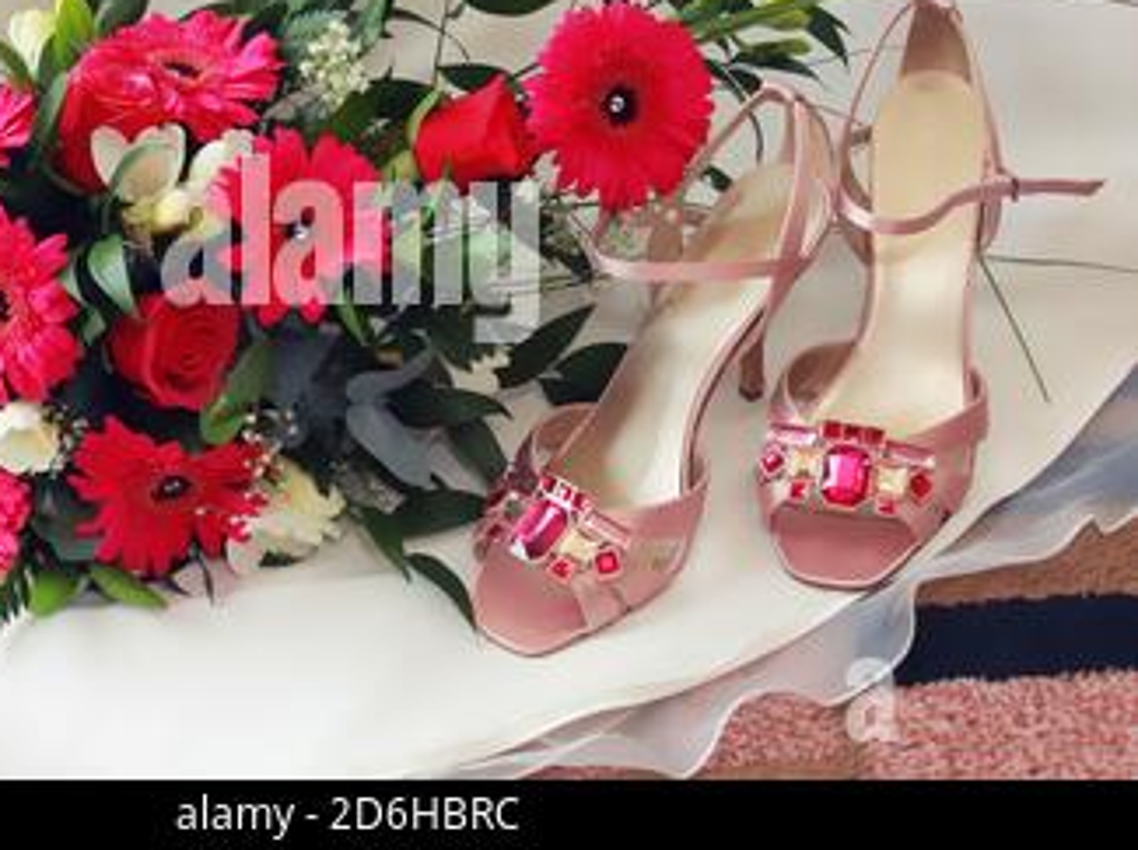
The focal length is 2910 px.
Q: How distant is the pink satin shoe near (x=908, y=337) from the pair of high-heeled shoes near (x=824, y=411)? A rough figure will do.
A: roughly 47 millimeters
Q: Estimate how far from the lens the pair of high-heeled shoes near (x=824, y=411) is. A rough figure will do.
A: roughly 1159 millimeters
Q: Distance between the bridal bouquet near (x=243, y=246) and the red gerbera daisy near (x=166, y=85) please
A rough figure will do.
A: roughly 75 millimeters
